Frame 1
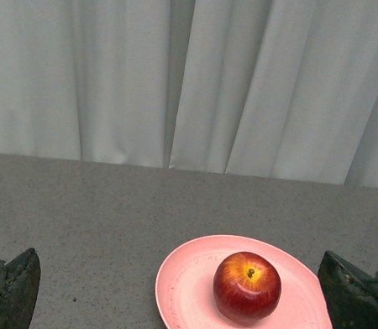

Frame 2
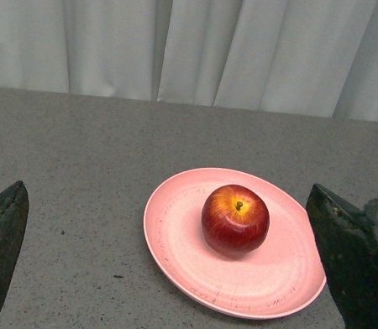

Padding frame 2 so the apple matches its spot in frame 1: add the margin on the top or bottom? Top.
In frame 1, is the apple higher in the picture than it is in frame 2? No.
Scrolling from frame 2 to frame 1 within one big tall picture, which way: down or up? Up.
